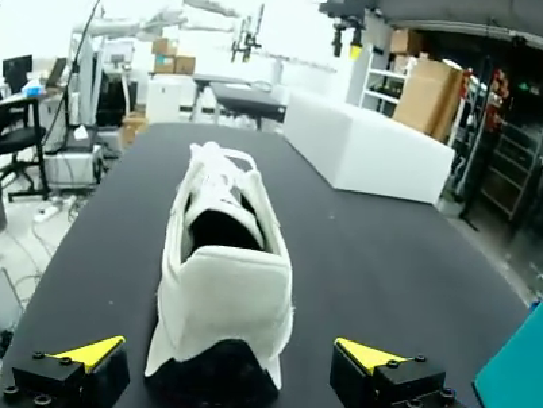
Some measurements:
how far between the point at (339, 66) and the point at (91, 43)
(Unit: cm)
approximately 391.9 cm
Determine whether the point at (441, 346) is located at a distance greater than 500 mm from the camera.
no
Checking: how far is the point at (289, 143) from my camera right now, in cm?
approximately 77.7 cm
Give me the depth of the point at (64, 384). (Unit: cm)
approximately 5.0 cm
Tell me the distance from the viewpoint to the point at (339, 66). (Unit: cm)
approximately 435.7 cm
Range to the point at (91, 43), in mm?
approximately 1446 mm
